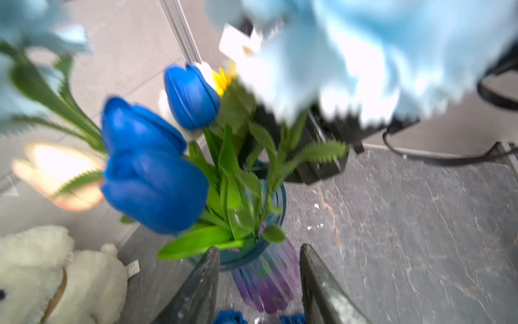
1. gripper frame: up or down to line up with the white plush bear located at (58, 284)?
Down.
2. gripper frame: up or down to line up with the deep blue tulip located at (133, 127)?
Up.
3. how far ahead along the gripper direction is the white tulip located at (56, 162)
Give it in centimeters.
2.6 cm.
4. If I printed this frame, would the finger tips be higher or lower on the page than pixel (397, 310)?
Higher.
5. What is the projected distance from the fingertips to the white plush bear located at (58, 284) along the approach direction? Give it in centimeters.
8.5 cm.
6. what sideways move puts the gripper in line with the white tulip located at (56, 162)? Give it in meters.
0.112 m left.
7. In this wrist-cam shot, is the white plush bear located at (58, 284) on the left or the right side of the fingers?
Left.
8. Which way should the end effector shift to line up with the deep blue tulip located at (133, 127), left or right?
Left.
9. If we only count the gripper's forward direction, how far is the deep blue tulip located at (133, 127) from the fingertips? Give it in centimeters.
2.3 cm.
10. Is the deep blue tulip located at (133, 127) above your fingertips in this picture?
Yes.
